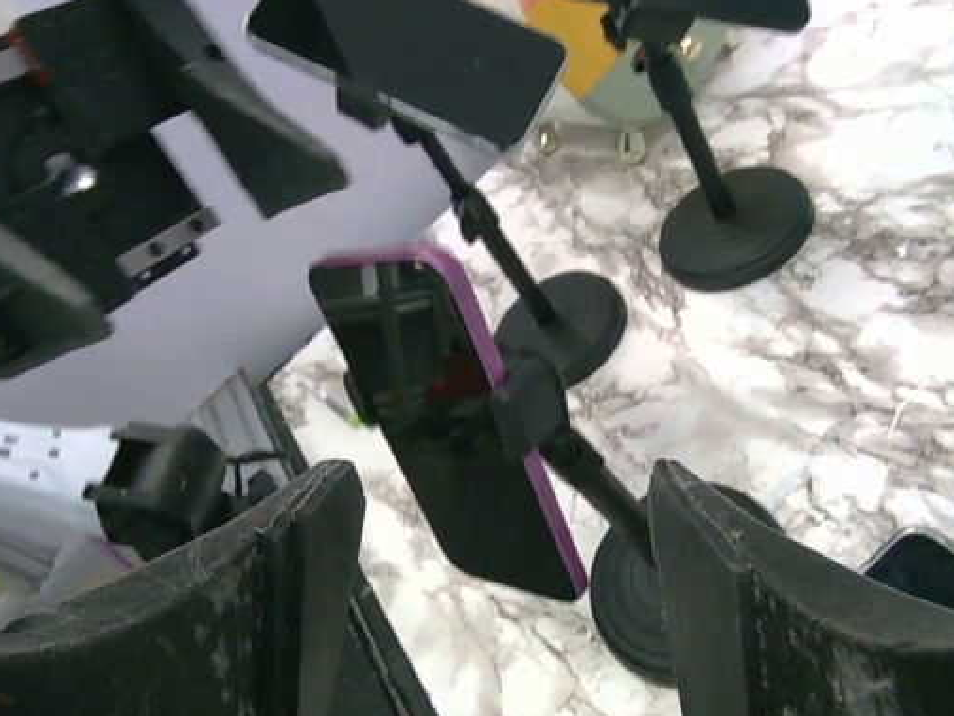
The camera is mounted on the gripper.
Right now, the purple phone at (400, 307) is 3.9 in from the gripper tips.
To line up with the dark stand at (744, 222), the gripper must shift right.
Measured along the approach axis, the fingertips are short of the dark stand at (744, 222) by 13.1 in.
